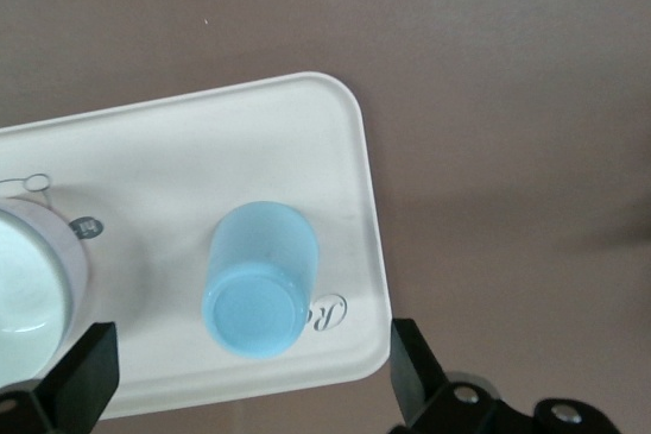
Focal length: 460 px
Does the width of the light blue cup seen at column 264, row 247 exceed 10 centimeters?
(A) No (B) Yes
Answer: A
